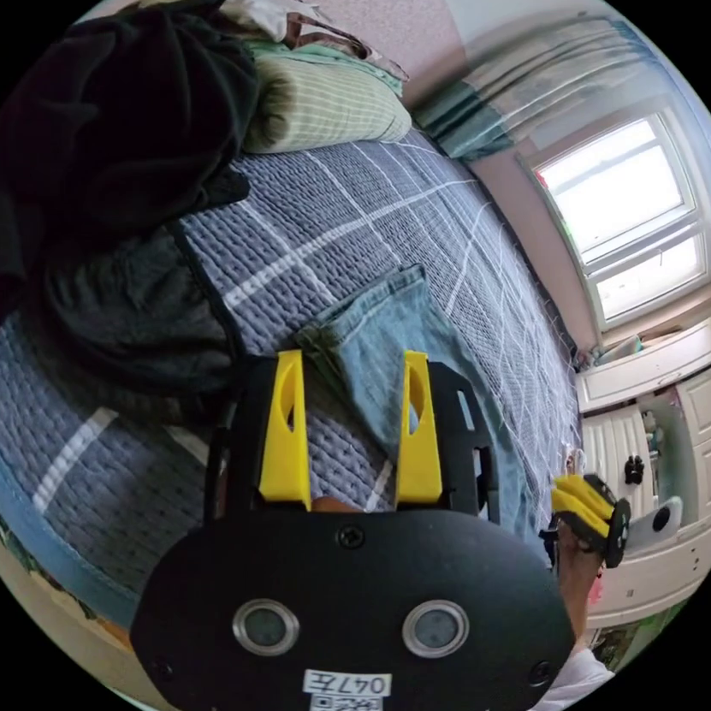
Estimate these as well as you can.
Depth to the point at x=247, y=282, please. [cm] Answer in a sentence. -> The point at x=247, y=282 sits about 15.6cm away.
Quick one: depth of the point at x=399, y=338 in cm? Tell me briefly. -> 23.1cm, roughly.
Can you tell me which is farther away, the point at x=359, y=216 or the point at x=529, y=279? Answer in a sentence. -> It's the point at x=529, y=279.
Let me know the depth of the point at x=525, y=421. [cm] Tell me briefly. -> Maybe 46.0cm.
